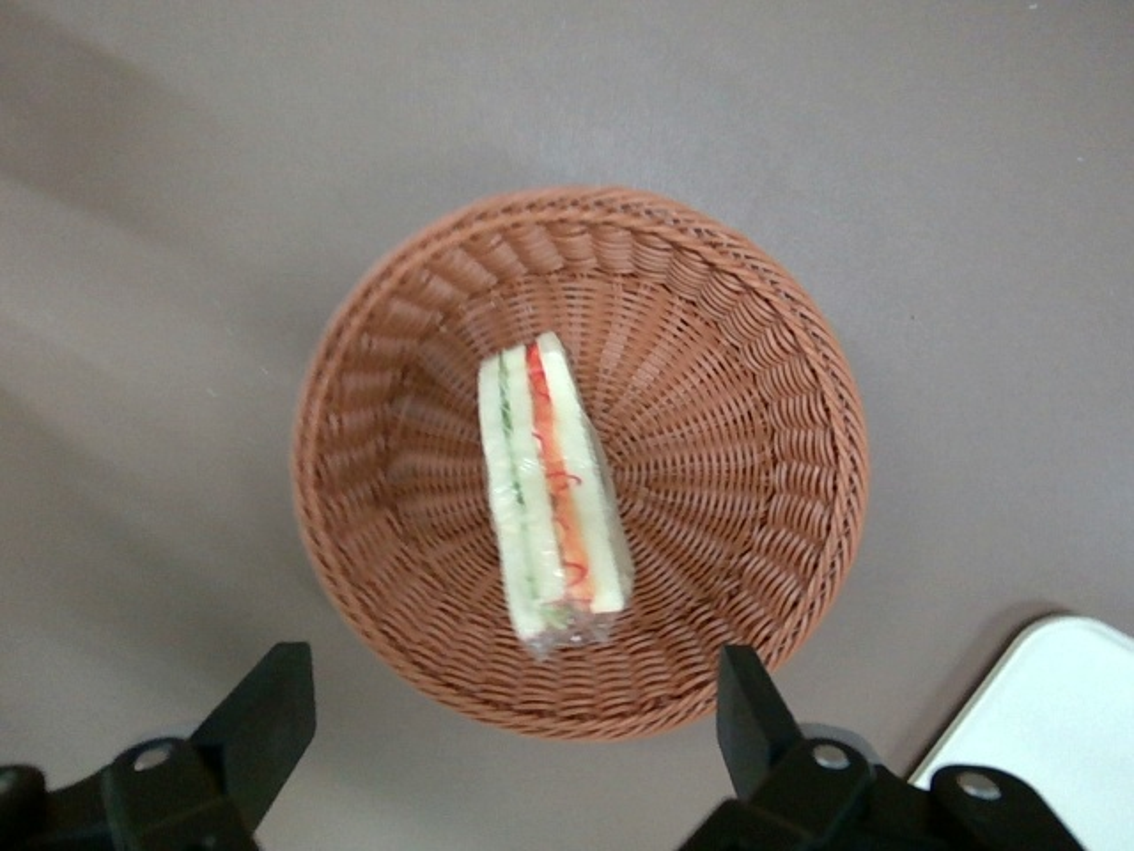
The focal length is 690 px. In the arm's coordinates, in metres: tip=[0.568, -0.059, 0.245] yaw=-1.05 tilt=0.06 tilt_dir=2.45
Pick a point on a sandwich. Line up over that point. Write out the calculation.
Sandwich: at (551, 495)
Spot straight below the gripper: (561, 492)
Gap right in the picture ~ -0.005 m
Gap up in the picture ~ -0.002 m
Picture right, in the arm's axes = (cos(yaw), sin(yaw)) = (cos(-1.05), sin(-1.05)) = (0.498, -0.867)
Picture up, in the arm's axes = (-sin(yaw), cos(yaw)) = (0.867, 0.498)
Move = gap right * picture right + gap up * picture up = -0.005 * (0.498, -0.867) + (-0.002) * (0.867, 0.498) = (-0.004, 0.003) m
New position = tip + move = (0.568, -0.059) + (-0.004, 0.003) = (0.564, -0.056) m
Distance to move = sqrt((-0.004)**2 + 0.003**2) = 0.005 m
Lined up before moving (within 0.02 m)? 0.005 < 0.02, so yes
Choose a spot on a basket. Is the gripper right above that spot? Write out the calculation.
Basket: at (709, 461)
Spot straight below the gripper: (561, 492)
Gap right in the picture ~ 0.078 m
Gap up in the picture ~ -0.005 m, after correcting for the viewing angle (in raw pixels, the point is above the landing spot)
Picture right, in the arm's axes = (cos(yaw), sin(yaw)) = (cos(-1.05), sin(-1.05)) = (0.498, -0.867)
Picture up, in the arm's axes = (-sin(yaw), cos(yaw)) = (0.867, 0.498)
Move = gap right * picture right + gap up * picture up = 0.078 * (0.498, -0.867) + (-0.005) * (0.867, 0.498) = (0.035, -0.070) m
New position = tip + move = (0.568, -0.059) + (0.035, -0.070) = (0.603, -0.129) m
Distance to move = sqrt(0.035**2 + (-0.070)**2) = 0.078 m
Lined up (within 0.02 m)? 0.078 >= 0.02, so no
